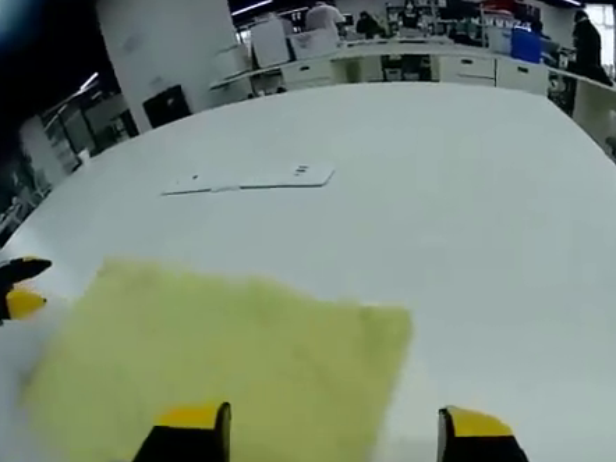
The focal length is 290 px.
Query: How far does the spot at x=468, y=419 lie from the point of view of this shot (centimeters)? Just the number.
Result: 7.2
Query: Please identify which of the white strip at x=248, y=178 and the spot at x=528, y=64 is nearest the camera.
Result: white strip at x=248, y=178
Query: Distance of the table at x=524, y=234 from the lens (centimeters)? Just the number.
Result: 20.9
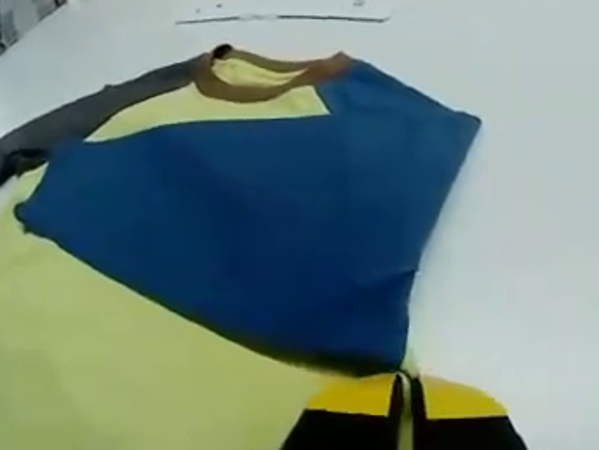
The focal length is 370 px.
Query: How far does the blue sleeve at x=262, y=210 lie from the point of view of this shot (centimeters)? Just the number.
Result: 17.7
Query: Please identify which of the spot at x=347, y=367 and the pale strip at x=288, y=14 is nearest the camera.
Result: spot at x=347, y=367
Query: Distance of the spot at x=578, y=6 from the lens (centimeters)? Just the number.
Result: 27.6
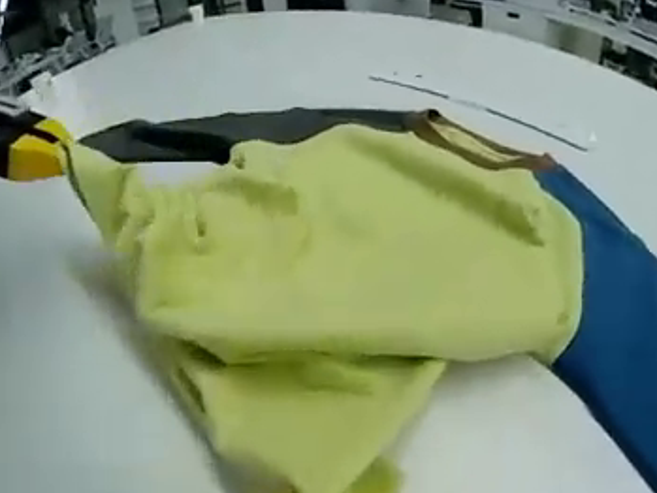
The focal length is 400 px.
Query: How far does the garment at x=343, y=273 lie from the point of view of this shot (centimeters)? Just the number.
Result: 18.0
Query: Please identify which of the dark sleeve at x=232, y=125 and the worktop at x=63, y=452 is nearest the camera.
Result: worktop
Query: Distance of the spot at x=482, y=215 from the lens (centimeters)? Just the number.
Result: 23.4
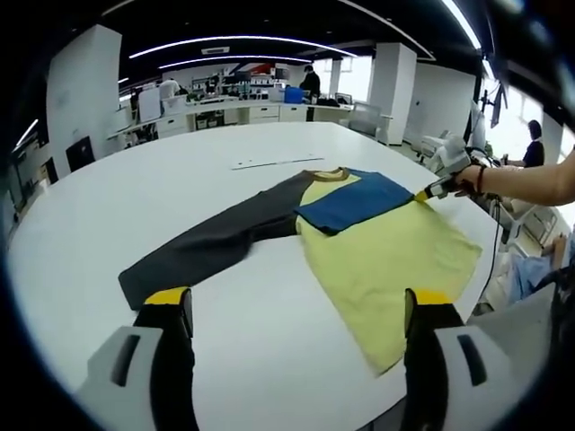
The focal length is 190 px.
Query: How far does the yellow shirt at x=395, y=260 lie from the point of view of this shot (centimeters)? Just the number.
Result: 26.7
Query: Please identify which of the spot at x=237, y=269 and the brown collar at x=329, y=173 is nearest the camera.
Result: spot at x=237, y=269
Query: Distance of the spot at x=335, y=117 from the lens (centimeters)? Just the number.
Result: 312.4
